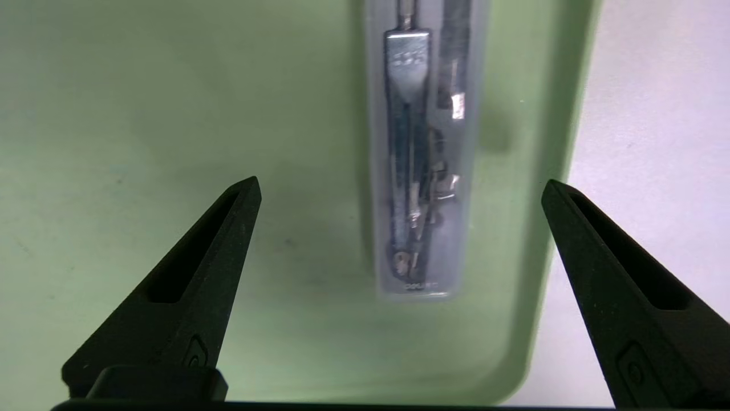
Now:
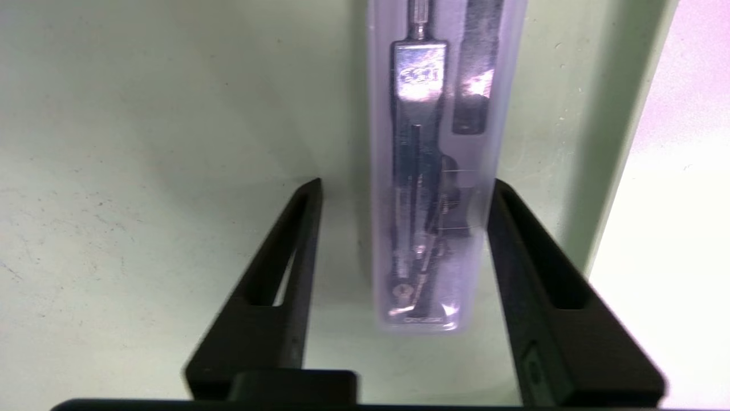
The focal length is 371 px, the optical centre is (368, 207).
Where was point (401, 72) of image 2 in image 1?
[393, 56]
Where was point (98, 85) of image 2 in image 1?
[128, 71]
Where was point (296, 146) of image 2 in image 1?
[298, 126]
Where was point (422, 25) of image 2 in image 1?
[408, 17]
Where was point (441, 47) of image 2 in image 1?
[425, 34]
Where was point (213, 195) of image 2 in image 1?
[222, 172]
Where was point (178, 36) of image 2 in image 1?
[201, 29]
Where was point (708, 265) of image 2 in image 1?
[656, 235]
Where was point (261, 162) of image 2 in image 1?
[267, 141]
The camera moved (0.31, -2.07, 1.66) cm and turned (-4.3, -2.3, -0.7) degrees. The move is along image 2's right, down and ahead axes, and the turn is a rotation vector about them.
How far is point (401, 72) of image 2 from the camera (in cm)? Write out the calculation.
Match in image 1: (393, 56)
Lens distortion: small
With the camera's turn undone = (393, 56) rotated by (4.3, 2.3, 0.7) degrees = (411, 22)
Shift in y = 22 - 72 = -50 px
Pixels from centre = 22 - 207 = -185 px
Depth = (focal length * move down - pixels from centre * move ahead) / shift = (371 * (-2.07) - (-185) * 1.66) / (-50) = (-767.97 - (-307.1)) / (-50) = -460.87 / (-50) = 9.2 cm
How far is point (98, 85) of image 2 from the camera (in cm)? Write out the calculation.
Match in image 1: (128, 71)
Lens distortion: small
With the camera's turn undone = (128, 71) rotated by (4.3, 2.3, 0.7) degrees = (143, 39)
Shift in y = 39 - 85 = -46 px
Pixels from centre = 39 - 207 = -168 px
Depth = (focal length * move down - pixels from centre * move ahead) / shift = (371 * (-2.07) - (-168) * 1.66) / (-46) = (-767.97 - (-278.88)) / (-46) = -489.09 / (-46) = 10.6 cm
